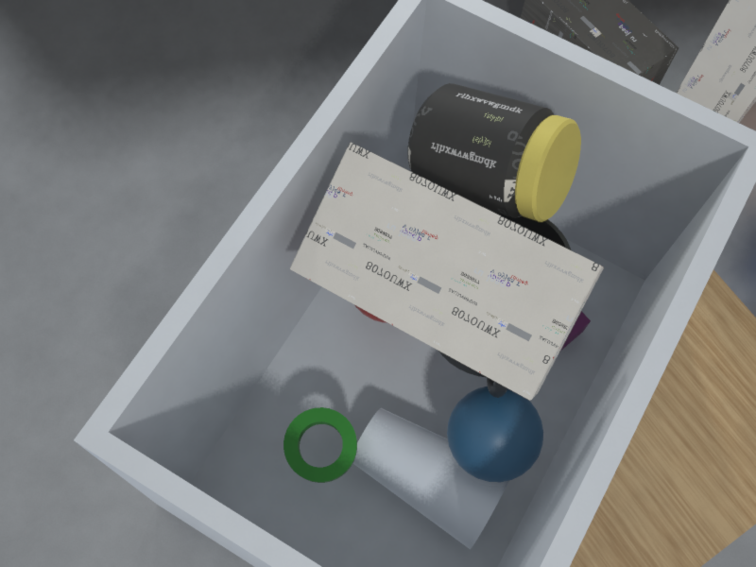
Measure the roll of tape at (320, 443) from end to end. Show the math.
True size ~ 5.2 cm
Edges: (320, 407), (320, 482)
Size in the image = 482 - 407 = 75 px
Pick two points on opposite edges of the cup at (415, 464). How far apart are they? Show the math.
True size ~ 10.8 cm
Edges: (365, 429), (490, 516)
Size in the image = sqrt((490 - 365)**2 + (516 - 429)**2) = 152 px
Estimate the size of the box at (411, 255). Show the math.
True size ~ 17.2 cm
Edges: (317, 208), (568, 334)
Size in the image = sqrt((568 - 317)**2 + (334 - 208)**2) = 281 px
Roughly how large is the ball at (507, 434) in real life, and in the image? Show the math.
True size ~ 6.4 cm
Edges: (447, 434), (542, 434)
Size in the image = 542 - 447 = 95 px
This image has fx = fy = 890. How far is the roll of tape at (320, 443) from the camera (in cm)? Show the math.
Distance = focal length * true size / size in the image = 890 * 5.2 / 75 = 61.7 cm
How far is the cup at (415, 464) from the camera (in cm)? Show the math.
Distance = focal length * true size / size in the image = 890 * 10.8 / 152 = 63.2 cm
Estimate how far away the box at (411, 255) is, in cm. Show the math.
Distance = focal length * true size / size in the image = 890 * 17.2 / 281 = 54.5 cm
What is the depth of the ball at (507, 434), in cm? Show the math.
Distance = focal length * true size / size in the image = 890 * 6.4 / 95 = 60.0 cm
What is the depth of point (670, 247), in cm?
70.0
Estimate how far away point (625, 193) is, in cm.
67.3
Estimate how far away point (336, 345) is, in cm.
73.2
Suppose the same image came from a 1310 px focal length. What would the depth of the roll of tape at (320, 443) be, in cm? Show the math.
Distance = focal length * true size / size in the image = 1310 * 5.2 / 75 = 90.8 cm
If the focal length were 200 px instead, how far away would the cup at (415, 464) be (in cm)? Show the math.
Distance = focal length * true size / size in the image = 200 * 10.8 / 152 = 14.2 cm
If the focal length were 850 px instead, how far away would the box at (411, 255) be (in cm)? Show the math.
Distance = focal length * true size / size in the image = 850 * 17.2 / 281 = 52.0 cm
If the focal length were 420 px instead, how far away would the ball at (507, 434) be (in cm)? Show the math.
Distance = focal length * true size / size in the image = 420 * 6.4 / 95 = 28.3 cm
